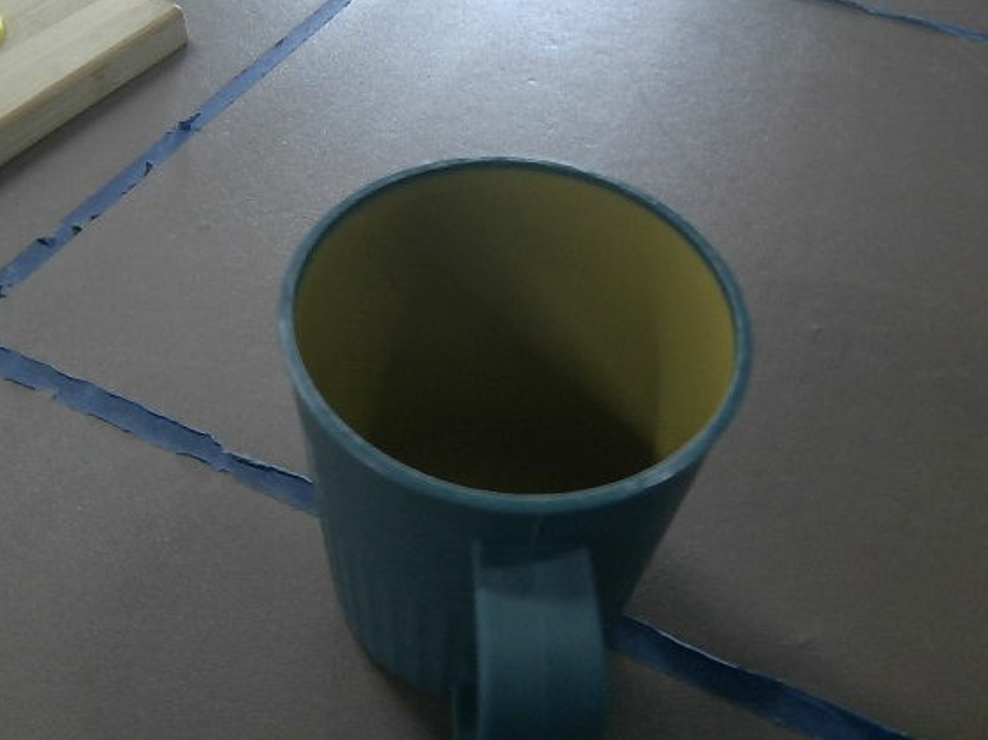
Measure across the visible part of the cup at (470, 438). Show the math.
Physical span ~ 11.8 cm
Edge pixels: (377, 660), (582, 172)
Span in the image = sqrt((582 - 377)**2 + (660 - 172)**2) = 529 px
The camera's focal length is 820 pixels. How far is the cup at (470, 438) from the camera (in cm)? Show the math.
Distance from the camera = focal length * physical span / span in the image = 820 * 11.8 / 529 = 18.3 cm
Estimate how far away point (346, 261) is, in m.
0.17
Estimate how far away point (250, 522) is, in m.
0.22
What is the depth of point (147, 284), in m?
0.27
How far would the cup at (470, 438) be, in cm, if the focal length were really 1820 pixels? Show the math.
Distance from the camera = focal length * physical span / span in the image = 1820 * 11.8 / 529 = 40.6 cm
